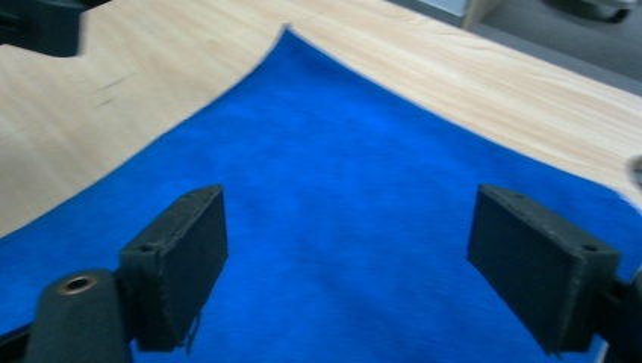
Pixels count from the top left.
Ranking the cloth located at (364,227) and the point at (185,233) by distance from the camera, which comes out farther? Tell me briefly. The cloth located at (364,227) lies farther out.
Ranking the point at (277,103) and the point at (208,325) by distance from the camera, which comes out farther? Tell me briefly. The point at (277,103) lies farther out.
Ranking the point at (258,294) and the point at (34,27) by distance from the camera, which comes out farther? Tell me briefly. The point at (258,294) lies farther out.
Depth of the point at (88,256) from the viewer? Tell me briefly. I'd estimate 8 in.
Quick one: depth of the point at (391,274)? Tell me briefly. I'd say 8 in.
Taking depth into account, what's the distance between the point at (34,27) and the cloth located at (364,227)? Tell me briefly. 7 in
